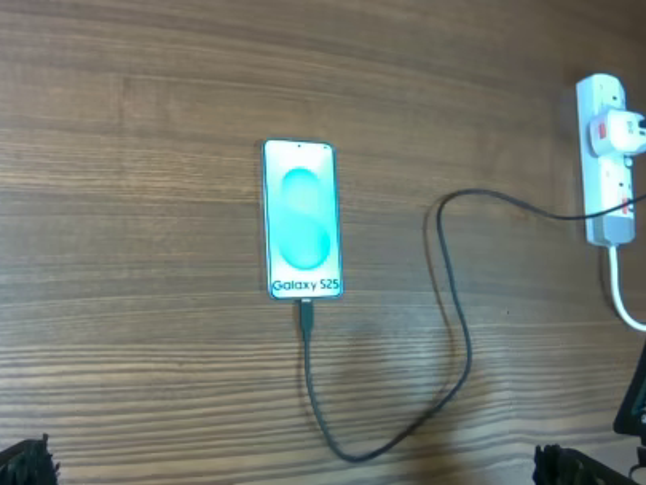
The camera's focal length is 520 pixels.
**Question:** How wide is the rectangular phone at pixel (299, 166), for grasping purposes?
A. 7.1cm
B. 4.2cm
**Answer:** A. 7.1cm

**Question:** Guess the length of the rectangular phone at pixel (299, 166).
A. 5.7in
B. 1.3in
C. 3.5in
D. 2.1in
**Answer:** A. 5.7in

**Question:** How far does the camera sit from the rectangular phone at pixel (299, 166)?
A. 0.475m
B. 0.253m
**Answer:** A. 0.475m

